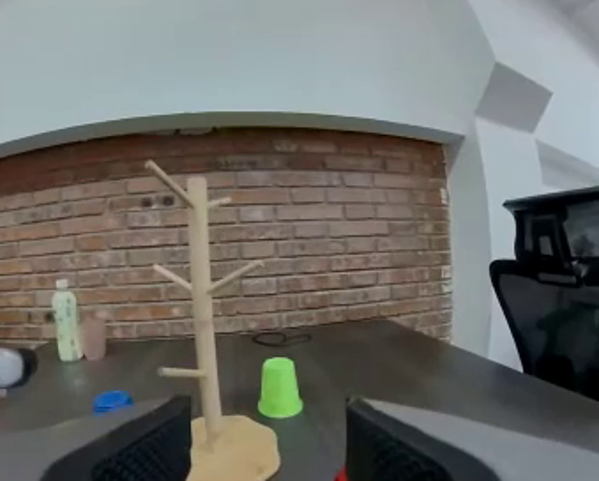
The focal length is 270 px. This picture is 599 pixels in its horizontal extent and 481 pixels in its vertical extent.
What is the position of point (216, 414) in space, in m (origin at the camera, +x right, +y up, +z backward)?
(-0.093, -0.203, -0.261)

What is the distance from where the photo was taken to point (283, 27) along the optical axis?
2.572 feet

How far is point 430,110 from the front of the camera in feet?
2.94

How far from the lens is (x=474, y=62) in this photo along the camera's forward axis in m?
0.83

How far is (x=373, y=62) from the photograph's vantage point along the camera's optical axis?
85.4cm

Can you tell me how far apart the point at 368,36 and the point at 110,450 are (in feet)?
3.88

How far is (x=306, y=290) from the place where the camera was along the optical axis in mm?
877

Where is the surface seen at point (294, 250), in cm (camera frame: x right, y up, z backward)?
(-1.7, -3.1, -87.8)

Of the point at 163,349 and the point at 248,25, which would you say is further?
the point at 248,25

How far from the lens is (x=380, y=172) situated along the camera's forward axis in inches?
38.74

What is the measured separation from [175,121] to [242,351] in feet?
2.29

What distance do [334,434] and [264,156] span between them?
0.81 m

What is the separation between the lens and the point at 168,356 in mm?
598

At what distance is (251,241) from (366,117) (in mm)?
545

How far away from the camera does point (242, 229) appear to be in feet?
2.76

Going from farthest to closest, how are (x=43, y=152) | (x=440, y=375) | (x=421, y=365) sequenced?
1. (x=43, y=152)
2. (x=421, y=365)
3. (x=440, y=375)

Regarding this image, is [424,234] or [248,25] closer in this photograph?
[248,25]

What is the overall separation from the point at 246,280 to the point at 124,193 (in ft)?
1.62

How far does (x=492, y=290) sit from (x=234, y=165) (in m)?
0.99

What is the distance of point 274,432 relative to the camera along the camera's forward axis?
0.32m

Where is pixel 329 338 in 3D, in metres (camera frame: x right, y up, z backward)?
(0.091, -0.281, -0.737)

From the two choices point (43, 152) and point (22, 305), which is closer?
point (22, 305)

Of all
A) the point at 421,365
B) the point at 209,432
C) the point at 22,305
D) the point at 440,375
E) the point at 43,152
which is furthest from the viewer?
the point at 43,152
